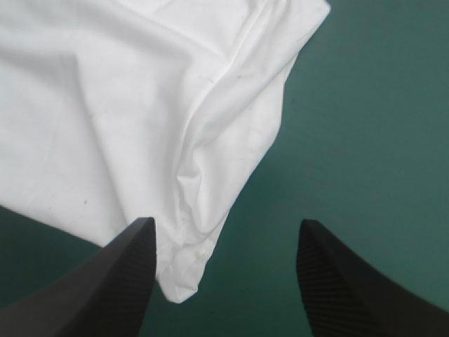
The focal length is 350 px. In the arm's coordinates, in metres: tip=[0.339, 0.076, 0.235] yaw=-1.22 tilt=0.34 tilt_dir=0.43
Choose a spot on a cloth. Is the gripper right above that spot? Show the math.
Cloth: at (141, 107)
Going straight down, the gripper lands at: (229, 188)
Gap right in the picture ~ -0.070 m
Gap up in the picture ~ 0.062 m
Picture right, in the arm's axes = (cos(yaw), sin(yaw)) = (cos(-1.22), sin(-1.22)) = (0.344, -0.939)
Picture up, in the arm's axes = (-sin(yaw), cos(yaw)) = (0.939, 0.344)
Move = gap right * picture right + gap up * picture up = -0.070 * (0.344, -0.939) + 0.062 * (0.939, 0.344) = (0.034, 0.087) m
Target = tip + move = (0.339, 0.076) + (0.034, 0.087) = (0.373, 0.163) m
Length of the move = sqrt(0.034**2 + 0.087**2) = 0.093 m
Lined up (within 0.02 m)? 0.093 >= 0.02, so no
